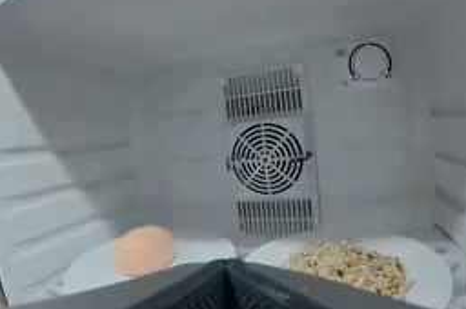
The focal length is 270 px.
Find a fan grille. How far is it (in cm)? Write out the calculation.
Location: (272, 155)
Edge pixels: (242, 132), (292, 182)
Apparent size = sqrt((292 - 242)**2 + (182 - 132)**2) = 71 px
Physical size ~ 8.0 cm
Depth = focal length * physical size / apparent size = 270 * 8.0 / 71 = 30.4 cm
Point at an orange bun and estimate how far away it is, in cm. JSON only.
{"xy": [144, 251], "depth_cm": 22.0}
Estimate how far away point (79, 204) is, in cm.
25.9
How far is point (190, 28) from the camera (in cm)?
24.8
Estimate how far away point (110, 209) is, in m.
0.30
